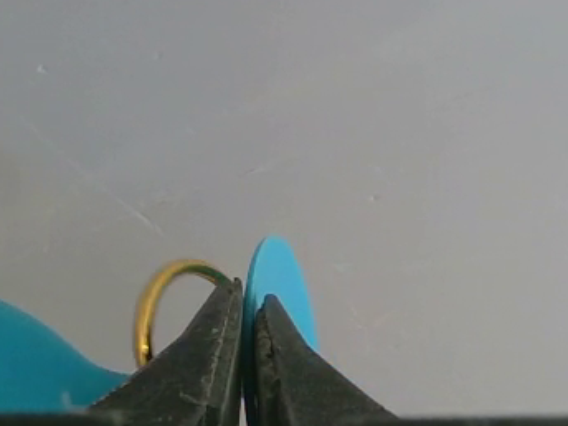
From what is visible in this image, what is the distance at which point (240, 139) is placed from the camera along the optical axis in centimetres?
27.2

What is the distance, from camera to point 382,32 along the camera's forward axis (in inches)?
9.03

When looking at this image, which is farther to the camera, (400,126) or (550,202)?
(550,202)

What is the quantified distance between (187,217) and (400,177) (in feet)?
0.336

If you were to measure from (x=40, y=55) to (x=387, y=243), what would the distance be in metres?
0.190

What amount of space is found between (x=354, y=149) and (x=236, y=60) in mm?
68

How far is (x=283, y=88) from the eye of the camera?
0.250 meters

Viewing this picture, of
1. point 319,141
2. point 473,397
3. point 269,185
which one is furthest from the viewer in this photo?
point 473,397

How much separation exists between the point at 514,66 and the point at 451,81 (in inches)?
0.89

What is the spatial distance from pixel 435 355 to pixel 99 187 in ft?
0.862

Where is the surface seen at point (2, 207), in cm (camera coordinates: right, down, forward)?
(-13.4, -0.3, 30.2)

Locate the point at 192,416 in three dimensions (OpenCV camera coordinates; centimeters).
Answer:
(-1.1, 2.5, 7.8)

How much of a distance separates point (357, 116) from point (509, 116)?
0.060 metres

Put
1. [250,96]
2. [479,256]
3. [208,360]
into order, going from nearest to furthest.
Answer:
[208,360] → [250,96] → [479,256]

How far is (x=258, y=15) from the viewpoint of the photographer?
0.223 meters

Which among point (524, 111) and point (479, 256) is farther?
point (479, 256)

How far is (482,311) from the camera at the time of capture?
1.286ft

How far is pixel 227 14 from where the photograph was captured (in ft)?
0.728

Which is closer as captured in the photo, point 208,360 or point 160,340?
point 208,360

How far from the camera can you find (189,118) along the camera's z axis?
10.29 inches

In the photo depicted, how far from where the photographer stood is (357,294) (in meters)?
0.377

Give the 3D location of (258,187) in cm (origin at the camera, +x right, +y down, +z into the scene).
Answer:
(-1.2, -1.2, 29.7)

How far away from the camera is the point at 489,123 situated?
26.6 cm
